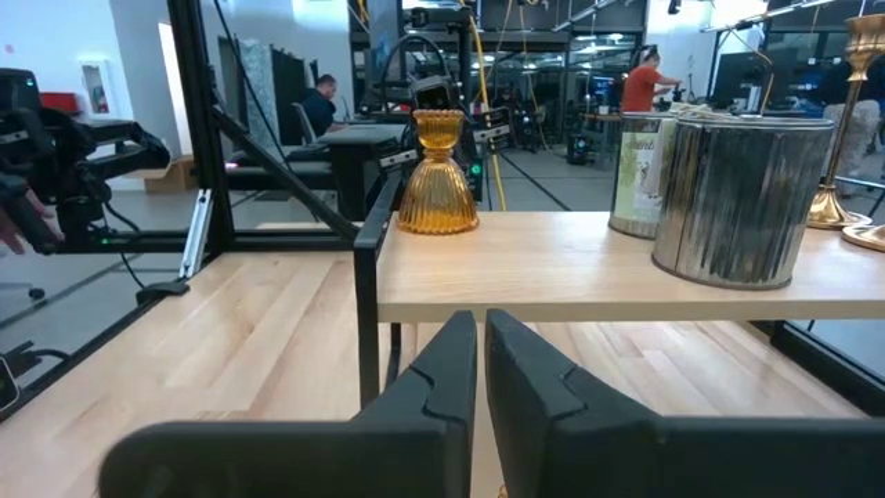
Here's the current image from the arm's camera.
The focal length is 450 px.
[request] what sideways move puts the gripper in line with the silver can at (748,159)? Tell me briefly.
[reply] Something like 153 mm right.
[request] right shift needed to reach the gold candlestick at (827,216)?
[reply] Yes.
[request] Up-down offset from the TCP line to the silver can at (748,159), per the wrist camera? Tell me briefly.
[reply] Around 18 mm up, I think.
